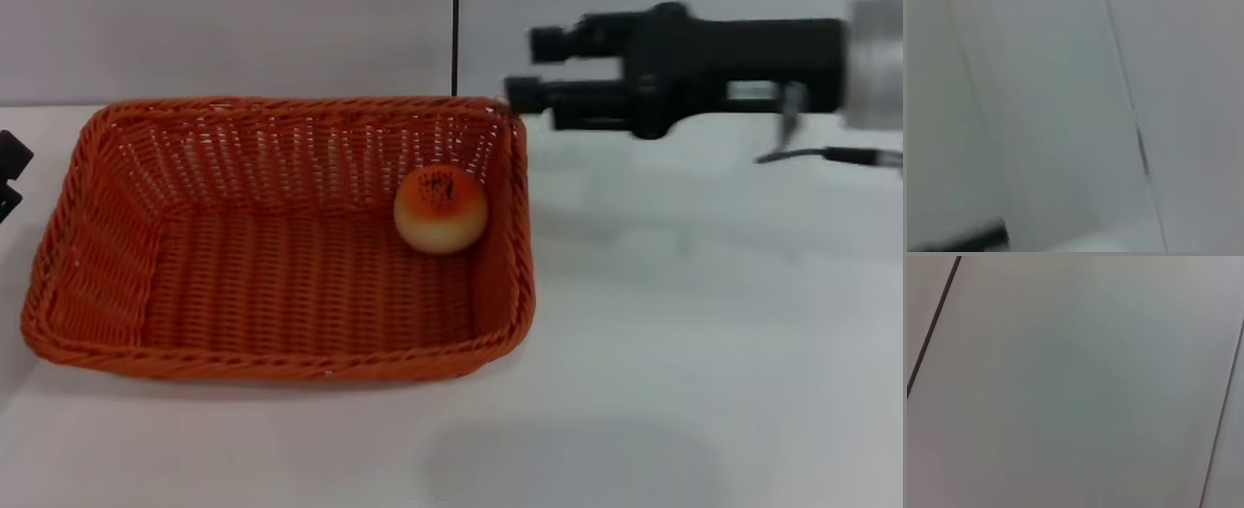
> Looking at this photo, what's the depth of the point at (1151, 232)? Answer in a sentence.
Relative to the camera, the point at (1151, 232) sits at a depth of 63.9 cm.
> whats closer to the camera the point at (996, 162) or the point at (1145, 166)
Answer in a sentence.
Of the two, the point at (996, 162) and the point at (1145, 166), the one nearest the camera is the point at (1145, 166).
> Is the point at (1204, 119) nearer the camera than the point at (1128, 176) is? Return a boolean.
true
